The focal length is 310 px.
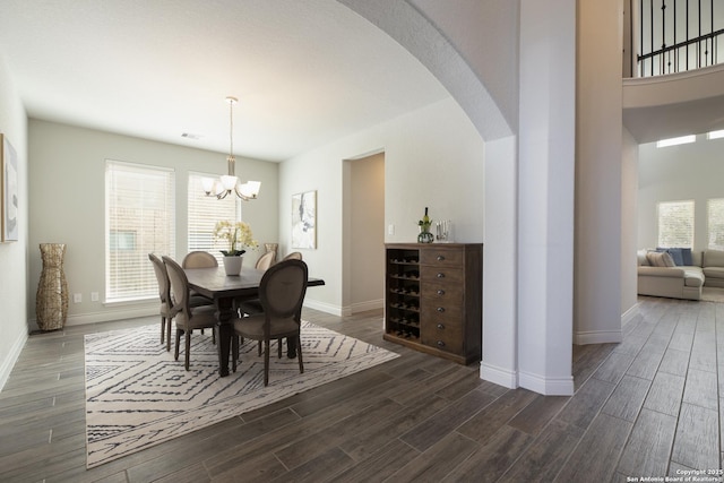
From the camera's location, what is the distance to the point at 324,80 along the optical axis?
3.06 meters

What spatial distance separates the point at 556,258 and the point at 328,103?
2.81 m

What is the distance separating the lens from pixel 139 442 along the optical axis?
69.5 inches

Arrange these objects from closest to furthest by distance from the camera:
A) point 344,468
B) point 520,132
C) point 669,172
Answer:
point 344,468 → point 520,132 → point 669,172

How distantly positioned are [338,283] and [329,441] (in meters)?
3.14

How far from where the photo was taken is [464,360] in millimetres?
2855

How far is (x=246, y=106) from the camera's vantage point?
3625mm

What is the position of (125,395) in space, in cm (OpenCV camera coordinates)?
(-176, 114, 232)

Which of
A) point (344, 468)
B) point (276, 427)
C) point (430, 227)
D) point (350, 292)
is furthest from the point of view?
point (350, 292)

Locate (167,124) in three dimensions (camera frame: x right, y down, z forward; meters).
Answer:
(-2.62, -1.58, 4.21)

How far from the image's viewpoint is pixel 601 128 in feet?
11.6

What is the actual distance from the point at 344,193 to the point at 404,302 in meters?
2.03

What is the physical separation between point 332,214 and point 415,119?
1.94 m

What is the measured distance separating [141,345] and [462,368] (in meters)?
3.36

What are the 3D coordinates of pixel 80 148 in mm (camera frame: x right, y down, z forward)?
(-3908, -1290, 4332)

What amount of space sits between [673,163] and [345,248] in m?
9.42

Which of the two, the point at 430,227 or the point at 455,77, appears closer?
the point at 455,77

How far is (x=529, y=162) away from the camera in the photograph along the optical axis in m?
2.36

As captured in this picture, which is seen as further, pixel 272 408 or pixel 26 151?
pixel 26 151

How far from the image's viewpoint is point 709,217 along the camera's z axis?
7715 mm

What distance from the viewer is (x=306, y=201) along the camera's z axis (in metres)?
5.49

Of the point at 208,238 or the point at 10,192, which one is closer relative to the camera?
the point at 10,192

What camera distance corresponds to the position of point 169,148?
16.5 feet
